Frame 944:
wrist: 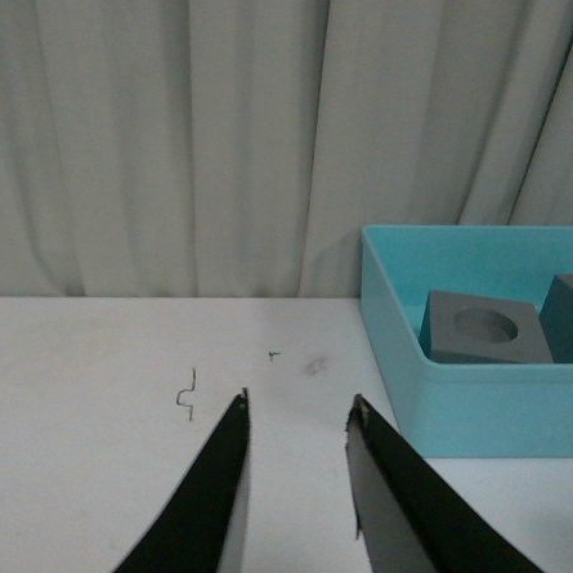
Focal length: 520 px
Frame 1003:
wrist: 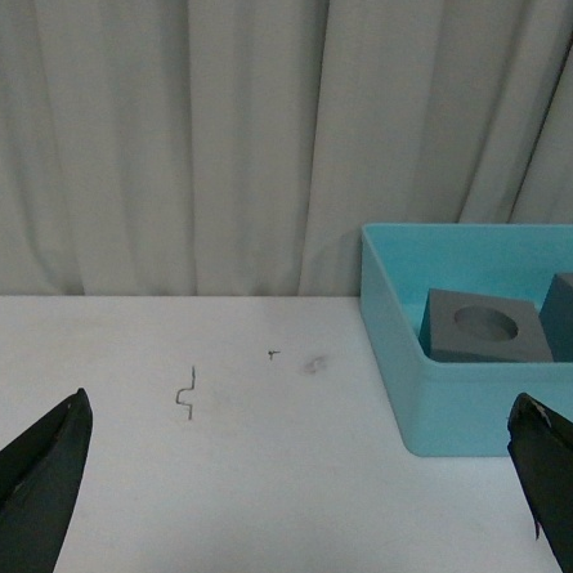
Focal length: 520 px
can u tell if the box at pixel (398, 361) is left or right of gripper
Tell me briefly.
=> Right!
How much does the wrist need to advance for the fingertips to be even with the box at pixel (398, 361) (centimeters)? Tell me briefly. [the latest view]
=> 26.2 cm.
